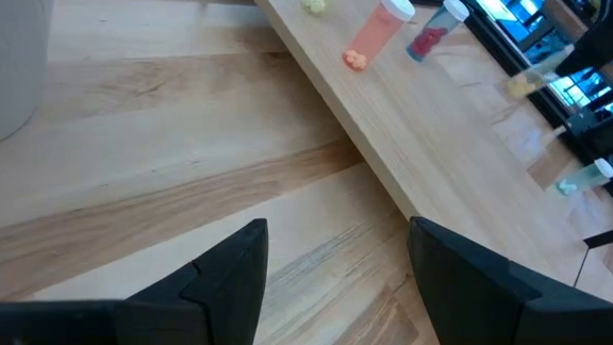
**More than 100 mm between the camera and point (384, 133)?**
yep

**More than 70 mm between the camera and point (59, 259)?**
yep

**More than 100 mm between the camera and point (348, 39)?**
yep

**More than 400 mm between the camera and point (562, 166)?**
yep

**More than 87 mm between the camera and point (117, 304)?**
nope

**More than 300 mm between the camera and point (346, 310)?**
nope

